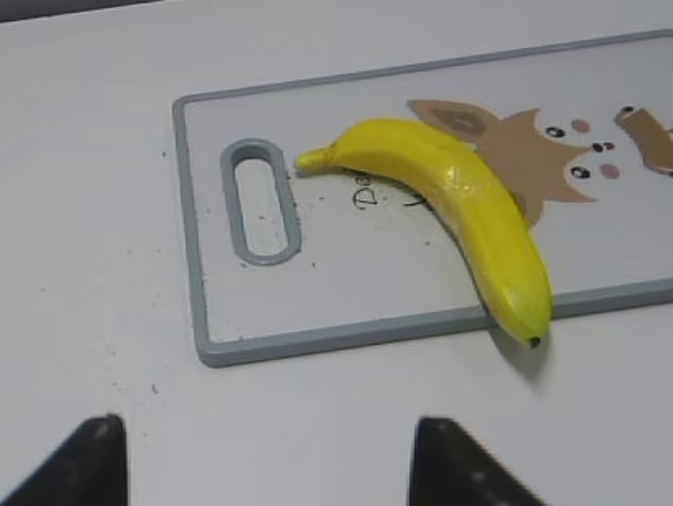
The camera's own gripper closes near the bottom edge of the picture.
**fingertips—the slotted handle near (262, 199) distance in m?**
0.393

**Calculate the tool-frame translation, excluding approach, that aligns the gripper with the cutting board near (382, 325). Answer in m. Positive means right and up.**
0.066, -0.113

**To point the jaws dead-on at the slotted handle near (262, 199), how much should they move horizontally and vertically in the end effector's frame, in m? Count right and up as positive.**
0.004, -0.073

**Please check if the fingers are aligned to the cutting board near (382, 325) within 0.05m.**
no

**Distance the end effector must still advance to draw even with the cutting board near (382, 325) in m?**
0.290

